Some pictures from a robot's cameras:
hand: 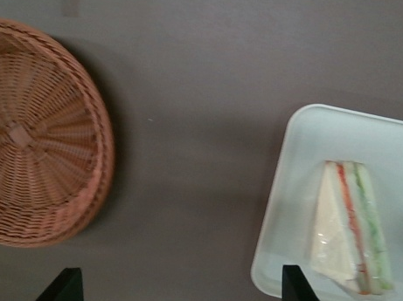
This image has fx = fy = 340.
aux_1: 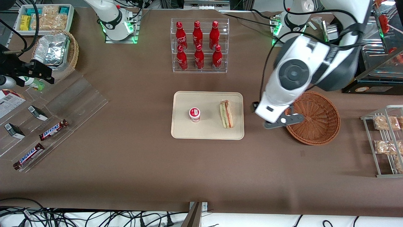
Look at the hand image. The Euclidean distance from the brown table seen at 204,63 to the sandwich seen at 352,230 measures 25.4 cm.
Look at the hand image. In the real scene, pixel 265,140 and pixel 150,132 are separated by 14.9 cm, point to point.
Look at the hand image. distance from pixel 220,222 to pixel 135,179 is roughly 13.0 cm
